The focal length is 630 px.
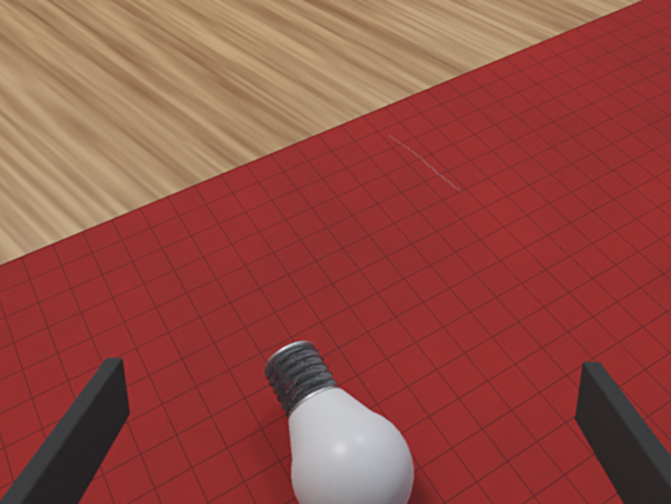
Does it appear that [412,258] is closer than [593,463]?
No

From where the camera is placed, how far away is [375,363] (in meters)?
0.161

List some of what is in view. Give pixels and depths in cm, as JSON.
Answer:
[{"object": "bulb", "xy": [336, 436], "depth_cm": 12.4}]

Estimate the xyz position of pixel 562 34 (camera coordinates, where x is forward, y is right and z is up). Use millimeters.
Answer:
(247, 89, 85)

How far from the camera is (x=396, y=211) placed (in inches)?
7.54

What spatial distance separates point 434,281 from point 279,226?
0.160ft

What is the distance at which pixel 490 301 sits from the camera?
17.2cm

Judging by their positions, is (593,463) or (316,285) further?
(316,285)

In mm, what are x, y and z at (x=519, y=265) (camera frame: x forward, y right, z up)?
(180, 53, -4)

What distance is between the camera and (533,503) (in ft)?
0.460

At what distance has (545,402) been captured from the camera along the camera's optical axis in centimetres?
15.5

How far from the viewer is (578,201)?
195 mm

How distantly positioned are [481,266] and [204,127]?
10.6 cm

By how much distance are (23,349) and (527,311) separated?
13.4 centimetres

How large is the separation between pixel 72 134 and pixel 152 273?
0.232ft

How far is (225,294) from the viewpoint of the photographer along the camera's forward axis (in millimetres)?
173

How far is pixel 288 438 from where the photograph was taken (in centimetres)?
14.9
